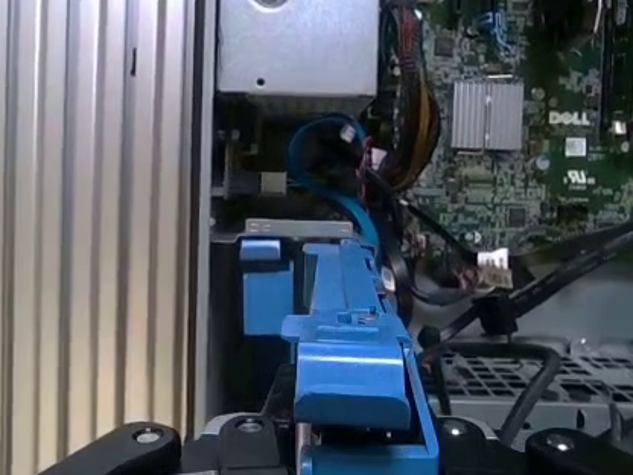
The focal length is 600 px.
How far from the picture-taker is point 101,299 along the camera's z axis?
0.405 metres

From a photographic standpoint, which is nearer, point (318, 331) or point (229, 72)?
point (318, 331)

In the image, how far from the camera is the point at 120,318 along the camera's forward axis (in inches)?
16.01

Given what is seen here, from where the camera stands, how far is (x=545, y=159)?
1.239ft

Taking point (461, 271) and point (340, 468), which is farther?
point (461, 271)

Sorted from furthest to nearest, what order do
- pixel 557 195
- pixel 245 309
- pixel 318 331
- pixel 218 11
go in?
pixel 557 195, pixel 245 309, pixel 218 11, pixel 318 331

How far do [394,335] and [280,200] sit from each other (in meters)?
0.180

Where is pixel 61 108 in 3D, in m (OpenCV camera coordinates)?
(-0.171, -0.086, 0.391)

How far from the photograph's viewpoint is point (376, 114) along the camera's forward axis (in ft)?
1.203

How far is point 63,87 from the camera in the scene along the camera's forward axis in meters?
0.390

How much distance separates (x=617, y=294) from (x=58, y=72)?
1.313 ft

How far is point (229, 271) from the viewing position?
0.262 meters

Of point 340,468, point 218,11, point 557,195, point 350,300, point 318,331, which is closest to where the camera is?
point 340,468

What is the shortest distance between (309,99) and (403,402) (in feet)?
0.537

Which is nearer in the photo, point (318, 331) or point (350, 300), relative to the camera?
point (318, 331)

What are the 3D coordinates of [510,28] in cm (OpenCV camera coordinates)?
(12.1, -13.1, 37.2)

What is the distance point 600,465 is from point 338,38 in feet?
0.577

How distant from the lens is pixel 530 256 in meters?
0.388

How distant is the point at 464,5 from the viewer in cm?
37.0

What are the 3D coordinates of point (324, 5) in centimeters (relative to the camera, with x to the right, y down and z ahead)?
(0.3, -9.0, 22.9)

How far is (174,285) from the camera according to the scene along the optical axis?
1.332ft

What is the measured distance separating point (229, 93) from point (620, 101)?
0.253m

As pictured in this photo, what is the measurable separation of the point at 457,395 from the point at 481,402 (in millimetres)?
14
